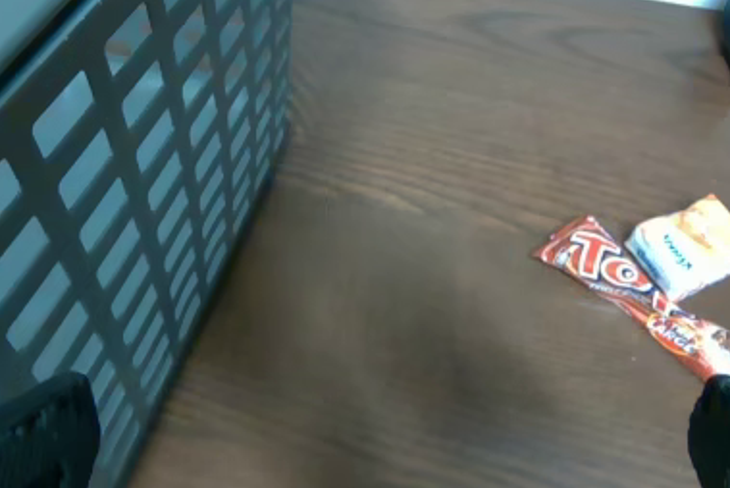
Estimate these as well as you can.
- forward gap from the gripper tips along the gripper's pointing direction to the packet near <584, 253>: 279 mm
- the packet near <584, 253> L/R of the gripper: Right
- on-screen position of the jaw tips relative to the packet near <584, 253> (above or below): Below
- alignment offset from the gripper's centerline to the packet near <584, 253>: Right: 128 mm; down: 147 mm
